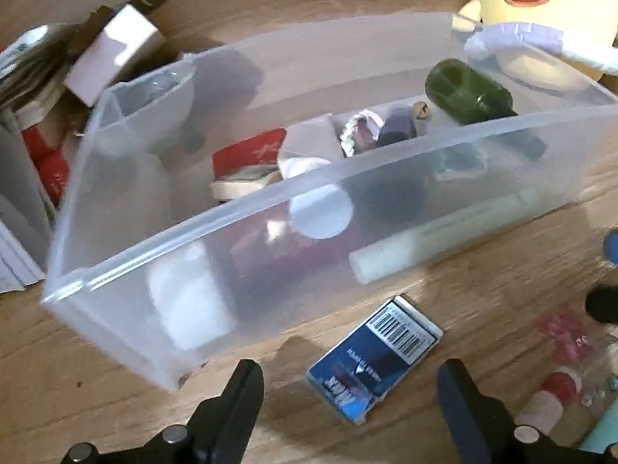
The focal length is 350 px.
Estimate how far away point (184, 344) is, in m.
0.116
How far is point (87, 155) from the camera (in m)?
0.103
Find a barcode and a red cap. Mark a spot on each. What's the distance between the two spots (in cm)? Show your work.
Barcode: pixel (401, 332), depth ≈ 13.5 cm
Red cap: pixel (563, 385), depth ≈ 11.4 cm
Gap across the image ≈ 6.7 cm
Depth gap = 13.5 - 11.4 = 2.1 cm
Straight-line distance = sqrt(gap across the image^2 + depth gap^2) = sqrt(6.7^2 + 2.1^2) = 7.0 cm
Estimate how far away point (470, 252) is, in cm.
16.4
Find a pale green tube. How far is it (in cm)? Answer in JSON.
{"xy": [442, 241], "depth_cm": 14.7}
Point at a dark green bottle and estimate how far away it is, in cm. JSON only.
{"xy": [465, 89], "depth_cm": 19.4}
